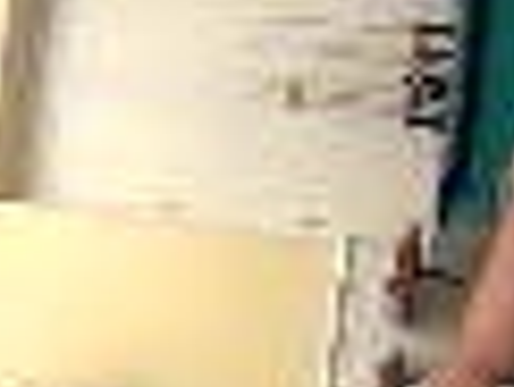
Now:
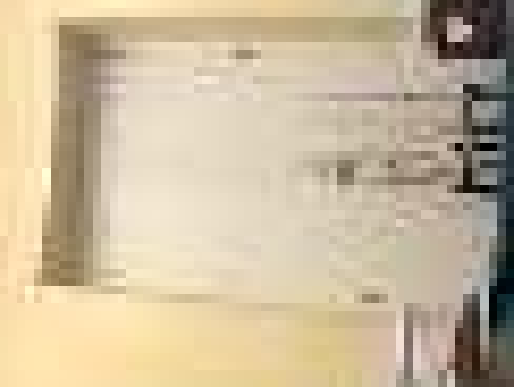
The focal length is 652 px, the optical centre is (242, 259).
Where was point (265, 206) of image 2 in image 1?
[213, 130]
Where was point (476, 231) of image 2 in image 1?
[421, 165]
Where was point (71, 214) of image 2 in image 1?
[18, 132]
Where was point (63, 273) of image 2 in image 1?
[6, 191]
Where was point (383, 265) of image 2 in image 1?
[329, 192]
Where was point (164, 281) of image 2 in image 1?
[108, 204]
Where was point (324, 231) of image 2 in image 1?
[272, 157]
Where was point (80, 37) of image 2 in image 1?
out of view
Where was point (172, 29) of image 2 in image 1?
out of view
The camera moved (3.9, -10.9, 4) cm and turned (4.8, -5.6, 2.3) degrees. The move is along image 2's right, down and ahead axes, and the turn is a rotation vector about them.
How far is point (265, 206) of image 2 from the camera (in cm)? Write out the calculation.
In image 1: (213, 130)
Lens distortion: small
Without the rotation = (213, 130) rotated by (-4.8, 5.6, -2.3) degrees = (273, 186)
Shift in y = 186 − 206 = -20 px
Pixels from centre = 186 − 259 = -73 px
Depth = (focal length × move down − pixels from centre × move ahead) ÷ shift = (652 × (-10.9) − (-73) × 4) ÷ (-20) = (-7106.8 − (-292)) ÷ (-20) = -6814.8 ÷ (-20) = 340.7 cm
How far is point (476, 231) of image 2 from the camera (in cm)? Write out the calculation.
In image 1: (421, 165)
Lens distortion: too large to triangulate
Depth ≈ 307.2 cm
